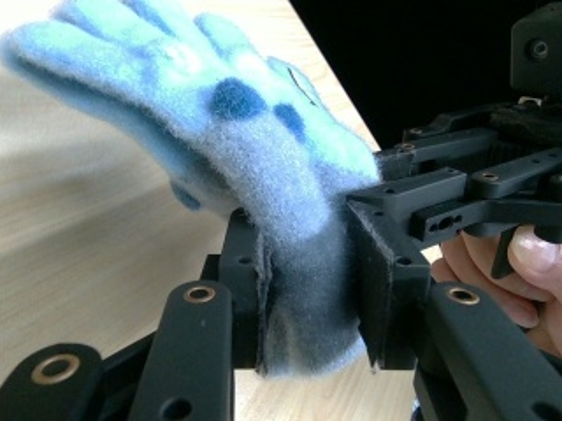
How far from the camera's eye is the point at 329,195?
0.10m

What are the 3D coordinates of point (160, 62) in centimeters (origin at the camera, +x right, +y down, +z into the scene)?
(-2.7, -3.3, 8.3)

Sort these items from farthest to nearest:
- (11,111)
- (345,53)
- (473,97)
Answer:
1. (345,53)
2. (473,97)
3. (11,111)

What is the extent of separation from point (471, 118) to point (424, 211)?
0.09m

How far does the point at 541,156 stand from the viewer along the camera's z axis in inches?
5.45

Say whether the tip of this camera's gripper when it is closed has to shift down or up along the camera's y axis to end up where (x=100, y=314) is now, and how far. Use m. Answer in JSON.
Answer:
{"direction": "down", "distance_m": 0.030}

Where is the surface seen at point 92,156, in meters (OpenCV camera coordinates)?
(-0.081, -0.023, 0.161)

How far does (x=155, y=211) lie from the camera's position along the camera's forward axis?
17.4 centimetres

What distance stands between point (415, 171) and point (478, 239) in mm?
45

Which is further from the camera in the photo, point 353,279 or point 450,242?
point 450,242

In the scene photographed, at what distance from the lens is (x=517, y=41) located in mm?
164

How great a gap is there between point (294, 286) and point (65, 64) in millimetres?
68

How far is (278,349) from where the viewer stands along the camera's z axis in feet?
0.27

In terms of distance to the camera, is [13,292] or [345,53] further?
[345,53]

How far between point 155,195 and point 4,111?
66 millimetres

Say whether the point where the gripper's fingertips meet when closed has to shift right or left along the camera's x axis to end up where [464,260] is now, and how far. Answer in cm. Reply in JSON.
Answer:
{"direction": "right", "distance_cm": 7.9}

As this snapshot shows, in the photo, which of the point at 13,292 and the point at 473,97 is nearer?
the point at 13,292

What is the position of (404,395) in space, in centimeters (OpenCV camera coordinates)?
(8.4, 12.7, 26.1)

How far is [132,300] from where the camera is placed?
0.482 ft

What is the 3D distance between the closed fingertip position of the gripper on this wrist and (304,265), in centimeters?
3.2

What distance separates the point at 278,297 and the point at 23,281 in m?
0.09

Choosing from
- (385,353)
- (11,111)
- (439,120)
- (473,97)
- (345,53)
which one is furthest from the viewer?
(345,53)

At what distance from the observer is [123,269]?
15.0 cm

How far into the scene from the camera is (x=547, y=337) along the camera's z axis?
0.571ft

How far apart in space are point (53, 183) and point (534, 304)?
212mm

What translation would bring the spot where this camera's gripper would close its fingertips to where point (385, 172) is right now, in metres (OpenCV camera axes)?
(0.031, -0.021, 0.028)

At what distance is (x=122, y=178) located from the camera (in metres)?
0.17
